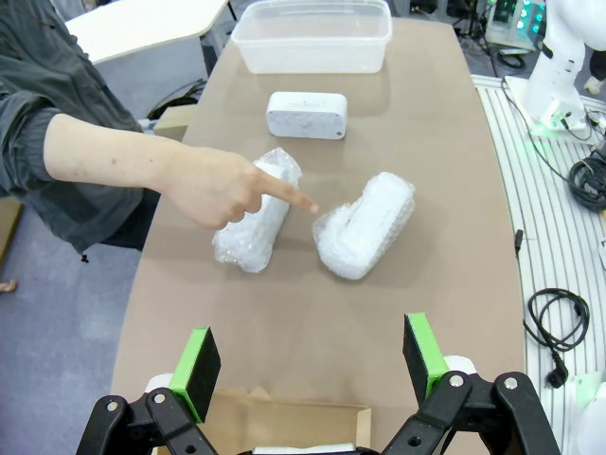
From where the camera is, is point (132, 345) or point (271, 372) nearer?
point (271, 372)

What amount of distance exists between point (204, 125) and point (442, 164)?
460 millimetres

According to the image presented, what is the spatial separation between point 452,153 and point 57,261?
207.4cm

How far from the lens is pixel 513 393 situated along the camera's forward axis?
0.08m

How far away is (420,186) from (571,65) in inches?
21.44

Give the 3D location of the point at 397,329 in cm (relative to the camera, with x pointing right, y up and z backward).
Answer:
(12.3, -12.9, -43.8)

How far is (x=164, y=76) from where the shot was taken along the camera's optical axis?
2302 millimetres

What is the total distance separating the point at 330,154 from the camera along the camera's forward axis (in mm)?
582

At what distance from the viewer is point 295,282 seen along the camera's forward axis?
0.48 meters

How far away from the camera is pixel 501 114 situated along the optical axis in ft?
2.52

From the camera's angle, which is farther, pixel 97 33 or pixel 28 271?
pixel 28 271

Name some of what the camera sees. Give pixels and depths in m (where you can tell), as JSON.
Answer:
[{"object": "clear tub", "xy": [312, 35]}, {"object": "bare white clock", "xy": [305, 114], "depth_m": 0.547}]

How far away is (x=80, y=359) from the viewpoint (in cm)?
138.9

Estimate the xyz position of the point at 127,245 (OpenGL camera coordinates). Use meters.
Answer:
(-0.443, -0.032, -0.778)

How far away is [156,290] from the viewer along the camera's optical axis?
0.50 m

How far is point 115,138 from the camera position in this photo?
0.34 m

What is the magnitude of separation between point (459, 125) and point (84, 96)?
0.73m

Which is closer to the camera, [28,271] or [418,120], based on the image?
[418,120]
